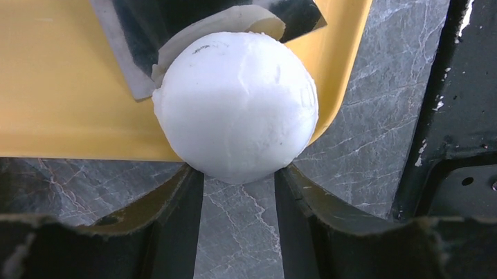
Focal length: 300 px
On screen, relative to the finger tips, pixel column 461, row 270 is lower.
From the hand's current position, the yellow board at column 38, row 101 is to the left.
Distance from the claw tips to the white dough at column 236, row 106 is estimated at 53 mm.
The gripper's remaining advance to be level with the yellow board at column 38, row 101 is 6 mm.
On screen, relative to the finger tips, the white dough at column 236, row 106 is higher.
